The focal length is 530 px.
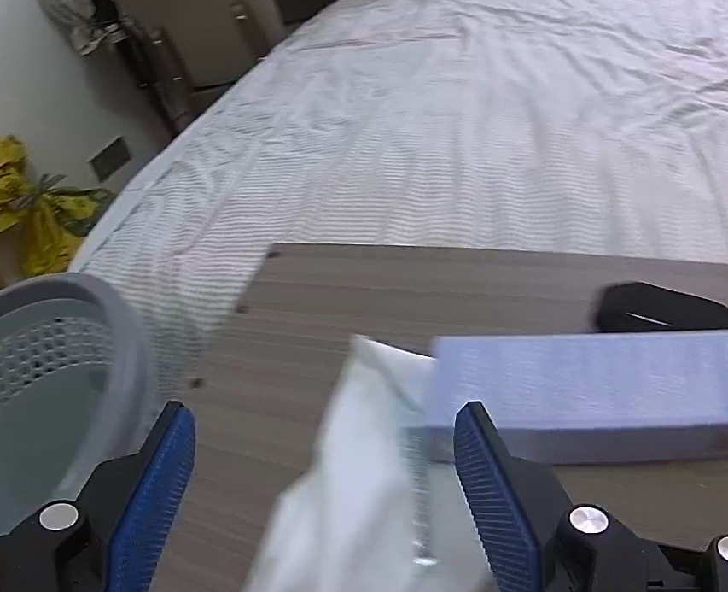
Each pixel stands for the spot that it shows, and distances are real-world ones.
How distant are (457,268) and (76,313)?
0.283 metres

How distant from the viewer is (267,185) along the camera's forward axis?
0.602m

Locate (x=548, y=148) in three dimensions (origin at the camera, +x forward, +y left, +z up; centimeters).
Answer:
(52.7, -20.0, 15.8)

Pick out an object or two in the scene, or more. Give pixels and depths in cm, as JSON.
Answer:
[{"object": "light blue box", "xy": [603, 408], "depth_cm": 17.9}, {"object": "bed", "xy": [535, 139], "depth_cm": 54.2}]

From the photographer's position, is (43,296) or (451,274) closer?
(451,274)

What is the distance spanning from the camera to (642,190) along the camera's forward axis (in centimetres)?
44.5

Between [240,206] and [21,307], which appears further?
[240,206]

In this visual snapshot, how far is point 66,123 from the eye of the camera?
4.464 feet

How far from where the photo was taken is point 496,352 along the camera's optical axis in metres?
0.208

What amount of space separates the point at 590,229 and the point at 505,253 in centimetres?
17.9

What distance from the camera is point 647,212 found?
0.424 meters

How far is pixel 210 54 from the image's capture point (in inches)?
47.76

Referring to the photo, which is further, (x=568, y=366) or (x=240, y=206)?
(x=240, y=206)

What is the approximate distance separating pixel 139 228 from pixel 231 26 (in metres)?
0.782

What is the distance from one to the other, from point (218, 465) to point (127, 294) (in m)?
0.356

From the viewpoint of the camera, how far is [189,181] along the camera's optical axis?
2.141ft

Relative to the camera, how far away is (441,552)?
187 millimetres

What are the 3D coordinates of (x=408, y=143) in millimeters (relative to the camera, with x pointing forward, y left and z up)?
(594, -53, 178)
